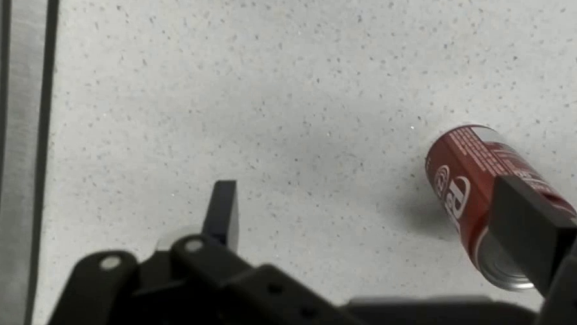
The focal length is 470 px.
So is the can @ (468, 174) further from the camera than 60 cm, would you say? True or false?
false
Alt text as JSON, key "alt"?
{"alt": "A red and silver drink can lying on its side on a pale speckled surface, with black gripper fingers in the foreground"}
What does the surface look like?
It is a pale, off-white surface with small grey and brown speckles.
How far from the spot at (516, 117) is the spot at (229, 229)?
26 cm
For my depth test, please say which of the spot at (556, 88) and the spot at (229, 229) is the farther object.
the spot at (556, 88)
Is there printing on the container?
Yes, there is.
